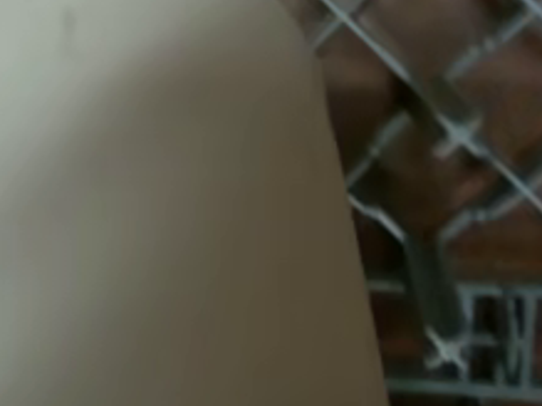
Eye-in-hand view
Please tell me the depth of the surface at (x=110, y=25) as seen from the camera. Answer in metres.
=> 0.083 metres
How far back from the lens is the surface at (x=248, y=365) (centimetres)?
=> 7.1 centimetres
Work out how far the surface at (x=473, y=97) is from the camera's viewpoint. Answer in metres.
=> 0.275 metres
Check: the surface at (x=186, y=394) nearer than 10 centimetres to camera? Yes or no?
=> yes
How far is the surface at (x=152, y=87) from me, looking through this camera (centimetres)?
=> 8.0 centimetres
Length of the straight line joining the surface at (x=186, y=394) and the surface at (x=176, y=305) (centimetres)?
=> 0.8 centimetres
